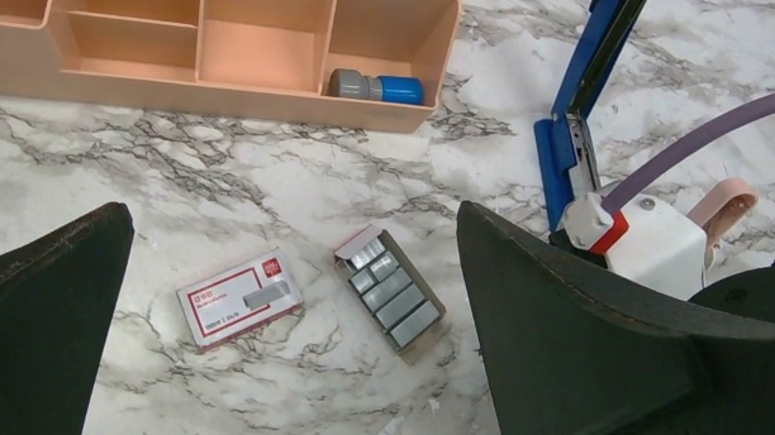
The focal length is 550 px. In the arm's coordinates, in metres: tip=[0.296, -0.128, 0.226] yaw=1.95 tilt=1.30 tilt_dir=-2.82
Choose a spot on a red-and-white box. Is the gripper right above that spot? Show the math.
Red-and-white box: pixel (245, 296)
Going straight down, the gripper lands at: (233, 312)
Error right in the picture ≈ 0.007 m
Error up in the picture ≈ 0.009 m
Picture right, in the arm's axes = (cos(yaw), sin(yaw)) = (cos(1.95), sin(1.95)) = (-0.370, 0.929)
Picture up, in the arm's axes = (-sin(yaw), cos(yaw)) = (-0.929, -0.370)
Move = error right × picture right + error up × picture up = 0.007 × (-0.370, 0.929) + 0.009 × (-0.929, -0.370) = (-0.011, 0.003) m
Target = tip + move = (0.296, -0.128) + (-0.011, 0.003) = (0.285, -0.125) m
Length of the move = √((-0.011)² + 0.003²) = 0.011 m
Lined up (within 0.02 m)? 0.011 < 0.02, so yes
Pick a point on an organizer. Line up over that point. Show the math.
Organizer: pixel (62, 12)
Going straight down, the gripper lands at: (233, 312)
Error right in the picture ≈ -0.113 m
Error up in the picture ≈ 0.157 m
Picture right, in the arm's axes = (cos(yaw), sin(yaw)) = (cos(1.95), sin(1.95)) = (-0.370, 0.929)
Picture up, in the arm's axes = (-sin(yaw), cos(yaw)) = (-0.929, -0.370)
Move = error right × picture right + error up × picture up = -0.113 × (-0.370, 0.929) + 0.157 × (-0.929, -0.370) = (-0.104, -0.163) m
Target = tip + move = (0.296, -0.128) + (-0.104, -0.163) = (0.192, -0.291) m
Length of the move = √((-0.104)² + (-0.163)²) = 0.193 m
Lined up before moving (within 0.02 m)? 0.193 ≥ 0.02, so no
